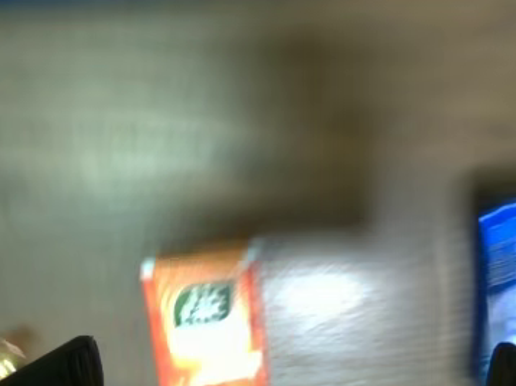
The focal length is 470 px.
[request] Moving 3.4in along the pointing direction, do the gripper's fingertips overshoot the orange packet seen at (206, 334)? Return JSON.
[reply] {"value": true}
[request] right or left: gripper position relative to the orange packet seen at (206, 334) in the photo? Return JSON.
[reply] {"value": "right"}
